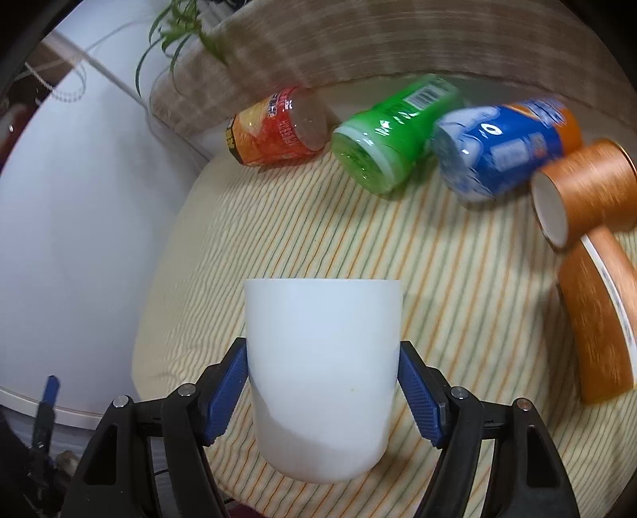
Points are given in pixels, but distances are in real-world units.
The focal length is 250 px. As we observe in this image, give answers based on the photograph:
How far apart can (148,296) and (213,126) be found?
310mm

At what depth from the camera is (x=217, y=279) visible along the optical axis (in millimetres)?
259

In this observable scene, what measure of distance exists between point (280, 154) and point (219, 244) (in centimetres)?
12.9

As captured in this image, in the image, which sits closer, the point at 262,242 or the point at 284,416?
the point at 284,416

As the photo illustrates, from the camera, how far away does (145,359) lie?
0.287m

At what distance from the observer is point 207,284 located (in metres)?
0.264

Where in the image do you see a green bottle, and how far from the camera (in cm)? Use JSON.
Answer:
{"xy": [392, 134], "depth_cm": 14.7}

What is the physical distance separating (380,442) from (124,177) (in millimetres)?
516

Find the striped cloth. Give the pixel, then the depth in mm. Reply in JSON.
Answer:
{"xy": [279, 223], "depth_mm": 244}

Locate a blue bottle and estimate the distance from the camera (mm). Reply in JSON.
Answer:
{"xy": [502, 146], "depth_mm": 102}

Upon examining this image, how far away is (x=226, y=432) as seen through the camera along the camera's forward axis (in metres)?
0.181

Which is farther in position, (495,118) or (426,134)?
(426,134)

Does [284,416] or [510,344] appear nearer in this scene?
[284,416]

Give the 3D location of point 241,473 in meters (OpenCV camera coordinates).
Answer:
(-0.070, 0.178, 0.158)

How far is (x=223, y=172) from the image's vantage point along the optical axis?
0.353 meters

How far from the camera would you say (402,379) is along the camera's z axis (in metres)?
0.095

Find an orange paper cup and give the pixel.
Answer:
[585,187]

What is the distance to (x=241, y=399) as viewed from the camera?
189 mm

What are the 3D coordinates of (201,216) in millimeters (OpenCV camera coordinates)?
(-178, -89, 331)

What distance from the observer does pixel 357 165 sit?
0.600ft

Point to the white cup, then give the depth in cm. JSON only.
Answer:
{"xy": [323, 375], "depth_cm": 7.8}

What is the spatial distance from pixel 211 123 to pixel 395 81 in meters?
0.299
